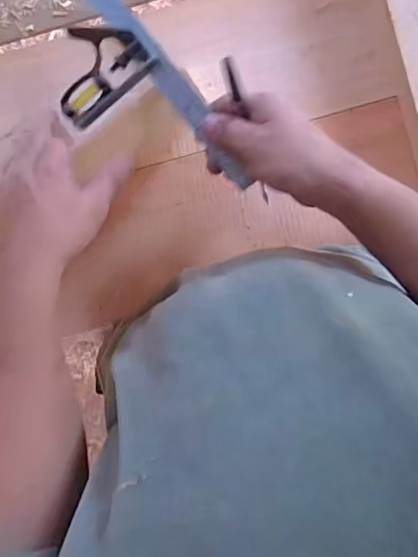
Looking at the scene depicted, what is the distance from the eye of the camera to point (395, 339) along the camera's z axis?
0.285 meters

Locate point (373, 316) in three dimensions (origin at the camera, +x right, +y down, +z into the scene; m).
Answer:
(0.104, 0.021, 0.313)

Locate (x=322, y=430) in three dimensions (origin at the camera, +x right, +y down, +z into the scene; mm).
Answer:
(55, 70, 249)

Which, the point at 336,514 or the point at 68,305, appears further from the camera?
the point at 68,305

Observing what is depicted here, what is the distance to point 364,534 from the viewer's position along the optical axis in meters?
0.204

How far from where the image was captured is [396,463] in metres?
0.216

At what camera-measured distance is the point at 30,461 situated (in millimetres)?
378

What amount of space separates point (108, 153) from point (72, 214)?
0.280ft

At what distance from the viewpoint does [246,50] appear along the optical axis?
480mm

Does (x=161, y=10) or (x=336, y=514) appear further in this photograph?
(x=161, y=10)

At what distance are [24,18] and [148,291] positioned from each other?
1.031 feet

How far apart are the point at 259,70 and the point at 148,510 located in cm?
40.8

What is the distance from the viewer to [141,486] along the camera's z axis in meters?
0.268

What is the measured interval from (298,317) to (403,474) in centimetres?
12.6

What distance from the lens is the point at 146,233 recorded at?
0.525 m

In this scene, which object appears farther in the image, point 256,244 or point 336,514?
point 256,244

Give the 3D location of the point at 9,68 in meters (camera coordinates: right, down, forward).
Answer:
(-0.203, -0.216, 0.480)

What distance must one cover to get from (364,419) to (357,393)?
1.5cm

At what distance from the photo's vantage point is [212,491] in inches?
9.81

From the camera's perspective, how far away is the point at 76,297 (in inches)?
20.73

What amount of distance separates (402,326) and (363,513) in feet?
0.415
